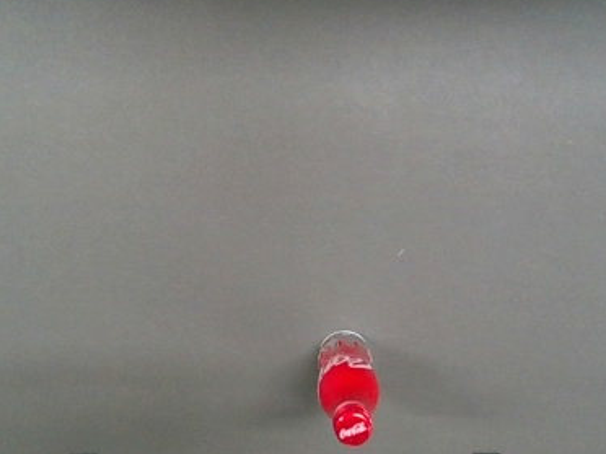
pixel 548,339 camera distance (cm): 63.0
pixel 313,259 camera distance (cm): 62.8
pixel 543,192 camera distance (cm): 61.3
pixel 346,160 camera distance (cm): 61.6
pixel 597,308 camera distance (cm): 62.5
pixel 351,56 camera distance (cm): 60.5
